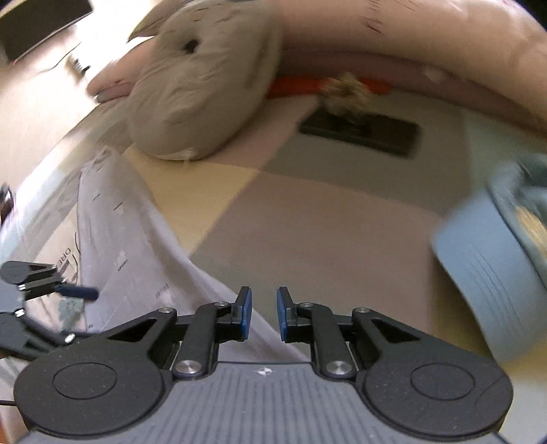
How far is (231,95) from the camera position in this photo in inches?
12.05

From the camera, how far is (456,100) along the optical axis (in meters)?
0.277

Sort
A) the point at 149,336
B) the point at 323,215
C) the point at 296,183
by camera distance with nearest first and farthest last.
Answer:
1. the point at 149,336
2. the point at 323,215
3. the point at 296,183

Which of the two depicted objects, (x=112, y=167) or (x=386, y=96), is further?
(x=112, y=167)

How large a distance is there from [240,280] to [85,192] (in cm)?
41.8

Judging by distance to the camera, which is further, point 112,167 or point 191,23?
point 112,167

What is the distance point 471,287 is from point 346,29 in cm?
36.8

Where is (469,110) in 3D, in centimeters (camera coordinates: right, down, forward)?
(32.1, -19.7, 27.3)

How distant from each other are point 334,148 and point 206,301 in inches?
8.81

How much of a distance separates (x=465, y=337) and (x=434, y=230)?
0.100 m

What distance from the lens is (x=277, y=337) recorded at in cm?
18.5

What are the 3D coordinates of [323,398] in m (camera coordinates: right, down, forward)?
(0.012, 0.036, 0.047)

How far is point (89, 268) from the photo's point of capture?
29.4 centimetres

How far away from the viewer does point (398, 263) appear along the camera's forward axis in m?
0.191

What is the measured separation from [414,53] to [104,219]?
0.538m

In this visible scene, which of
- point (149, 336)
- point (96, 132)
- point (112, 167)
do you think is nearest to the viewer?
point (149, 336)

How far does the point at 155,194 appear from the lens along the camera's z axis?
0.337 meters

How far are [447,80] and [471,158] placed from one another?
0.154 meters

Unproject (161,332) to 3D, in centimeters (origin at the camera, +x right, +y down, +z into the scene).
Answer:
(-3.4, 3.2, 7.3)

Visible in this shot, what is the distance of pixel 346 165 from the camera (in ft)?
0.877

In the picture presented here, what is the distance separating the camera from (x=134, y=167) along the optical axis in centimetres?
40.4

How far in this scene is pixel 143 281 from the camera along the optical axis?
0.254 meters

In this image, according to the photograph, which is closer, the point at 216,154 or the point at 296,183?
the point at 296,183
